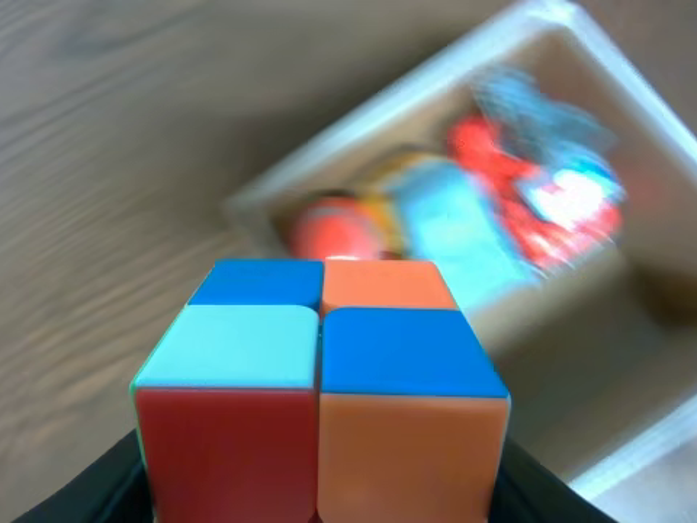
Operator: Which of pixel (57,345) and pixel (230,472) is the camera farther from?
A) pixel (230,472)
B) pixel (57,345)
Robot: B)
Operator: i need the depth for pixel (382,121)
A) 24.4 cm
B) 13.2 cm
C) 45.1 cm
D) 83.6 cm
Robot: A)
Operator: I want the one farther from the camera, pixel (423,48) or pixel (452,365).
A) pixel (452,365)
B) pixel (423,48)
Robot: B)
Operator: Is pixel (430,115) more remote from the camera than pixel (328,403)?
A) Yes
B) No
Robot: A)
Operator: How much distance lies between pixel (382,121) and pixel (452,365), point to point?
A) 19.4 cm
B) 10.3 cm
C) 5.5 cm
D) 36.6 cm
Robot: A)
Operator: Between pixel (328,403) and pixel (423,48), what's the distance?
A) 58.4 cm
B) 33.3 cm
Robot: B)
